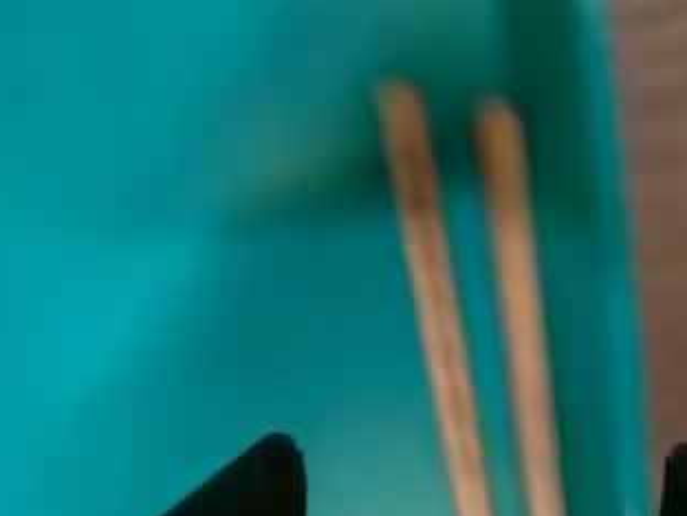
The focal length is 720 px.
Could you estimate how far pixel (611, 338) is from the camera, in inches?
5 inches

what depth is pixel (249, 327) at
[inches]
6 inches

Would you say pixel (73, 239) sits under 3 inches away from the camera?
No

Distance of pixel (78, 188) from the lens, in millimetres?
139 millimetres

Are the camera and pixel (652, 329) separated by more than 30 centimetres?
No

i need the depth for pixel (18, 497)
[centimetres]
15 centimetres

